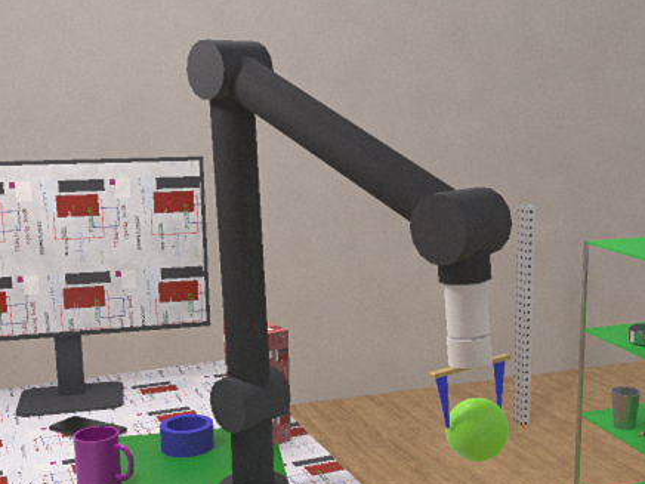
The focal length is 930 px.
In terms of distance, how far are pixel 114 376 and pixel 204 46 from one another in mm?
1088

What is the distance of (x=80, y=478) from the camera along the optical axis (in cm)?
160.3

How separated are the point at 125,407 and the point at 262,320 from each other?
2.228ft

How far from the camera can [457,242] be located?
1.117 m

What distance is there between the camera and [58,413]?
200.3 centimetres

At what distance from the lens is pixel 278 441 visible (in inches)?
70.86

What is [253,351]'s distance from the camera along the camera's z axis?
1.480m

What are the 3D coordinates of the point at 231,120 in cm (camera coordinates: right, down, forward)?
(-13.6, -18.3, 142.6)

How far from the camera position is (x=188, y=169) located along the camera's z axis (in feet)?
6.742

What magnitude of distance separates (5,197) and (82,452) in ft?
2.126

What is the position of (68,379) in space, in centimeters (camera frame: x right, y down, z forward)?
(-55.7, 30.3, 208.6)

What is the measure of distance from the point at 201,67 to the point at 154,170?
656 millimetres

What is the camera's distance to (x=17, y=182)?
1988 mm

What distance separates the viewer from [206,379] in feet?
7.249

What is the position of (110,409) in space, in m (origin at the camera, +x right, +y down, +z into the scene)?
(-0.454, 0.359, 2.025)

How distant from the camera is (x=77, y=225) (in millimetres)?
2027
